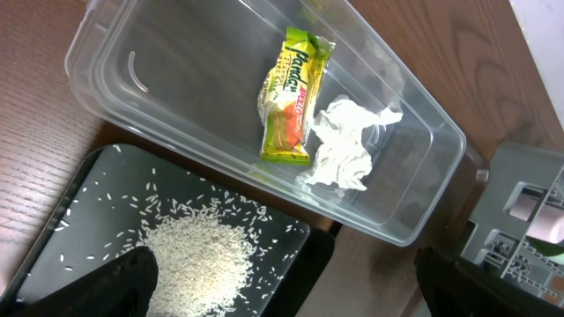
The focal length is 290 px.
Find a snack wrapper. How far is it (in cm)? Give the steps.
Position in the image: (294, 78)
Edge pixels: (261, 90), (315, 101)
Size in pixels = √((315 − 261)² + (101 − 90)²) = 55 px
True size ≈ 5.1 cm
Distance = focal length × true size ÷ size in pixels = 290 × 5.1 ÷ 55 = 26.9 cm
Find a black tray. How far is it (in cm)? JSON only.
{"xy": [115, 172], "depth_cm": 23.7}
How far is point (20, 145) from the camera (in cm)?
20.6
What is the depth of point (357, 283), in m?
0.447
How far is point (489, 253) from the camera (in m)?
0.500
